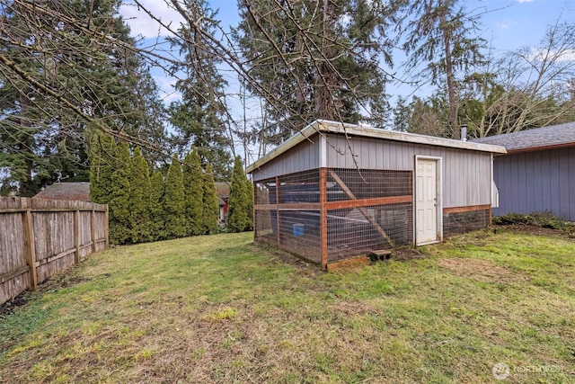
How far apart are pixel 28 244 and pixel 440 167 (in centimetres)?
734

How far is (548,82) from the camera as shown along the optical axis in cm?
1266

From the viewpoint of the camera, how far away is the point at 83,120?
181 centimetres

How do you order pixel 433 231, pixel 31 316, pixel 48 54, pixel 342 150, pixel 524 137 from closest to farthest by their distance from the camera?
pixel 48 54, pixel 31 316, pixel 342 150, pixel 433 231, pixel 524 137

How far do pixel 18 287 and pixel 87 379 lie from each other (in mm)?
2669

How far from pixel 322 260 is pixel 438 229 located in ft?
10.3

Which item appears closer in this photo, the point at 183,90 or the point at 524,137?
the point at 183,90

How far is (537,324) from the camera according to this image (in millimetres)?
2426

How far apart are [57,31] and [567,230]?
966cm

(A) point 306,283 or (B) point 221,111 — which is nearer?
(B) point 221,111

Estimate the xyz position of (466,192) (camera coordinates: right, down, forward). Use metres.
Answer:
(4.29, 0.00, 6.29)

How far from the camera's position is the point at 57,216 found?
4.66 meters

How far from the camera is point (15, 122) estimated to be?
2.54 m

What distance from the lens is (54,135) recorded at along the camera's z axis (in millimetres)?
2260

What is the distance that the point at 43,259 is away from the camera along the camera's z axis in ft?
13.7

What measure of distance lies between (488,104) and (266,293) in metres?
16.7

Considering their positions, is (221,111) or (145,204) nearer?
(221,111)

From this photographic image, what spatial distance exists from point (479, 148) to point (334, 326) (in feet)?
20.5

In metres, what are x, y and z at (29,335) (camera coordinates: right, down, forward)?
(-2.50, 1.39, 2.54)

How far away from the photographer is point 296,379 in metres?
1.84

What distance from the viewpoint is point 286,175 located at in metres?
5.57

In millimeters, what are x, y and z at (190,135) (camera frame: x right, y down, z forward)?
(-5507, -3227, 15008)

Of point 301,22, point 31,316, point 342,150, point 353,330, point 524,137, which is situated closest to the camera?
point 301,22
